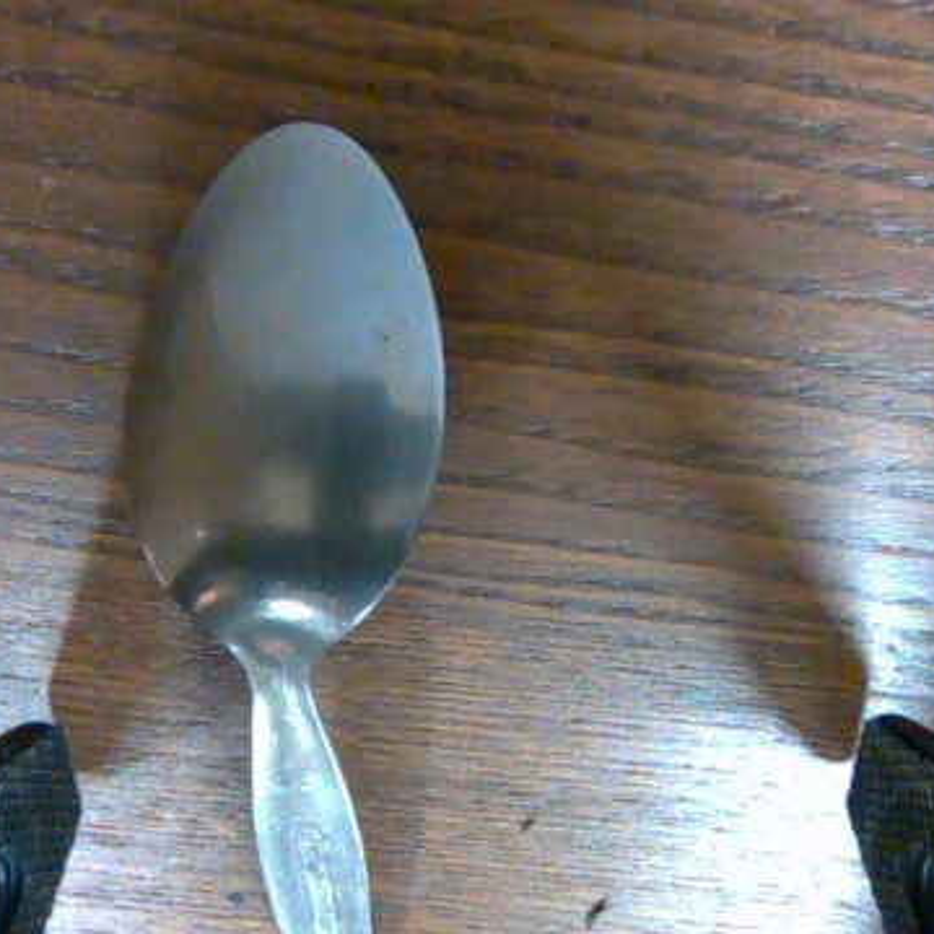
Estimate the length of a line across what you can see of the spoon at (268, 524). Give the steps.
Physical span ≈ 2.7 cm
Opposite edges: (133, 504), (408, 545)
Span in pixels = √((408 - 133)² + (545 - 504)²) = 278 px
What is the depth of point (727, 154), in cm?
7.3
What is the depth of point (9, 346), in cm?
8.0
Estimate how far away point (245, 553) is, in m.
0.078
